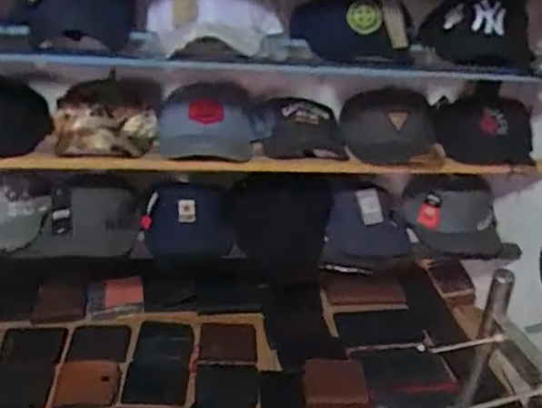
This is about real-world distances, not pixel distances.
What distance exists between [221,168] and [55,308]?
0.508 meters

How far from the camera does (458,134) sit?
123.6 cm

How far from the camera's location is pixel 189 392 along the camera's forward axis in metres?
1.084

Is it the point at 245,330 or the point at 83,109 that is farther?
the point at 245,330

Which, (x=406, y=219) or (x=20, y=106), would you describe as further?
(x=406, y=219)

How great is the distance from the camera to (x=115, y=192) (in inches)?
44.70

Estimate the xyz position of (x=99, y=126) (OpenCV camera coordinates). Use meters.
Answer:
(-0.309, -0.140, 1.028)

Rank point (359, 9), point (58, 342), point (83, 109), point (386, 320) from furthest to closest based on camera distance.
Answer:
point (386, 320)
point (58, 342)
point (83, 109)
point (359, 9)

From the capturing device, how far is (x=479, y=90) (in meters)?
1.162

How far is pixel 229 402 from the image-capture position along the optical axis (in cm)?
106.5

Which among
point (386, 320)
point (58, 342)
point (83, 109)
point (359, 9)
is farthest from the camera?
point (386, 320)

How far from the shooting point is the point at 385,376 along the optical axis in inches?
46.69

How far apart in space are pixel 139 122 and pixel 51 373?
0.533 metres

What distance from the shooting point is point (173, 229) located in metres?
1.117

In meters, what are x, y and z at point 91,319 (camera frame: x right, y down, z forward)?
(-0.379, 0.243, 1.206)

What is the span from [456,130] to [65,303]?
91.3 centimetres

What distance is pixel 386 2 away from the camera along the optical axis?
3.128ft

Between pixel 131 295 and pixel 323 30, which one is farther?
pixel 131 295

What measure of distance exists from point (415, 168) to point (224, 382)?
0.544 meters

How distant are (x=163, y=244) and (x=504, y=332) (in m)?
0.718

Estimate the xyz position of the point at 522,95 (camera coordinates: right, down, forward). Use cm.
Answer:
(51.8, -22.4, 117.6)

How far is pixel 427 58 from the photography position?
3.416ft

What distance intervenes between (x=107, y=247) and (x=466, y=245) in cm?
72.1
